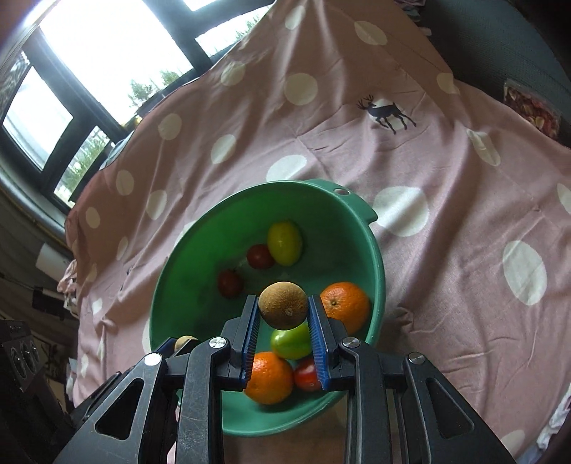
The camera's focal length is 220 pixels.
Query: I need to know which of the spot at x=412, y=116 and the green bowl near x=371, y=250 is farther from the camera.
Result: The spot at x=412, y=116 sits farther back.
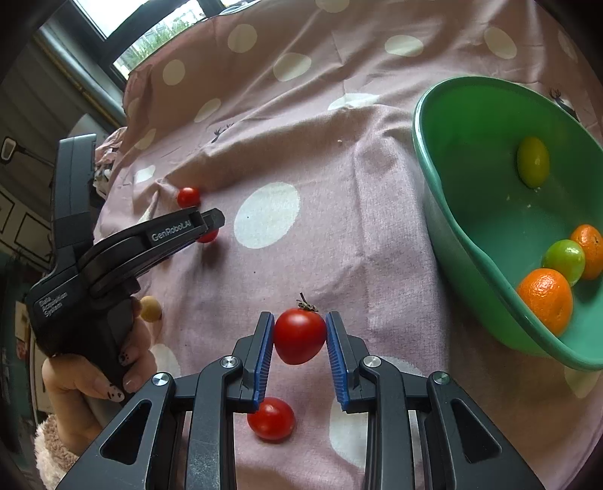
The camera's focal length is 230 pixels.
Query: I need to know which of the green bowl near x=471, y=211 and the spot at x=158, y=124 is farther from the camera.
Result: The spot at x=158, y=124 sits farther back.
